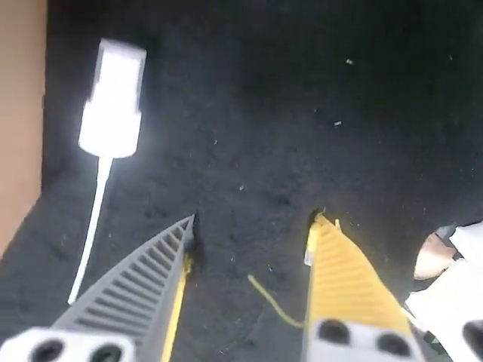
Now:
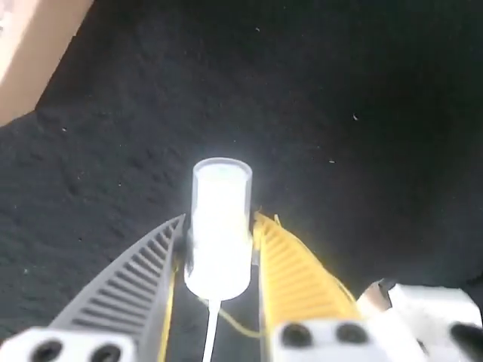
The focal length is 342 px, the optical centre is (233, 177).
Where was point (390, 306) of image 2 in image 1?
[457, 254]
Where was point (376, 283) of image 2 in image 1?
[435, 234]
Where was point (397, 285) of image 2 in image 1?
[458, 230]
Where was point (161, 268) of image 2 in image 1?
on the gripper
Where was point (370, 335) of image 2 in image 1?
on the gripper
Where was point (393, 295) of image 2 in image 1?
[457, 242]
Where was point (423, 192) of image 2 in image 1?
[455, 119]
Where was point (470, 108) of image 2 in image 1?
out of view
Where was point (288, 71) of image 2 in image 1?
[243, 42]
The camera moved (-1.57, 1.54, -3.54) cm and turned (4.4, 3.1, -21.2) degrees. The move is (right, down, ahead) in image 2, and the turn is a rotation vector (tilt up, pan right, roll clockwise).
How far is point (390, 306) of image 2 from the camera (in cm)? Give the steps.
In image 1: (457, 254)
Lens distortion: small
With the camera's turn undone = (457, 254) rotated by (-4.4, -3.1, 21.2) degrees = (391, 352)
Disparity in y = 352 − 306 = 46 px
Pixels from centre = 352 − 177 = 175 px
Depth = (focal length × move down − pixels from centre × move ahead) / disparity = (342 × 1.54 − 175 × (-3.54)) / 46 = (526.68 − (-619.5)) / 46 = 1146.18 / 46 = 24.9 cm
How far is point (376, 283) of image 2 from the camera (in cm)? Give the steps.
In image 1: (435, 234)
Lens distortion: small
With the camera's turn undone = (435, 234) rotated by (-4.4, -3.1, 21.2) degrees = (377, 325)
Disparity in y = 325 − 283 = 42 px
Pixels from centre = 325 − 177 = 148 px
Depth = (focal length × move down − pixels from centre × move ahead) / disparity = (342 × 1.54 − 148 × (-3.54)) / 42 = (526.68 − (-523.92)) / 42 = 1050.6 / 42 = 25.0 cm
